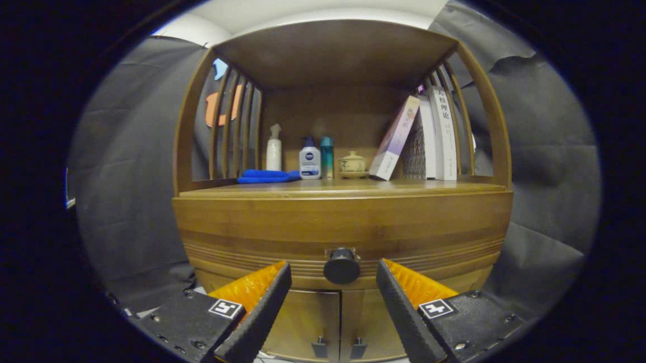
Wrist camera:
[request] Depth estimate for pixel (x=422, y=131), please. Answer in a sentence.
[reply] Along the camera's viewing axis, pixel (x=422, y=131) is 36.3 cm out.
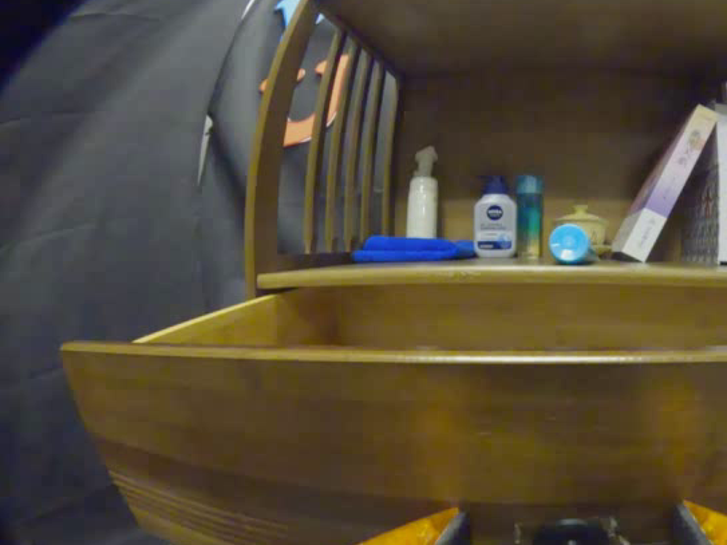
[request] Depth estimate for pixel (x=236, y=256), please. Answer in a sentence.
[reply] Along the camera's viewing axis, pixel (x=236, y=256) is 118.5 cm out.
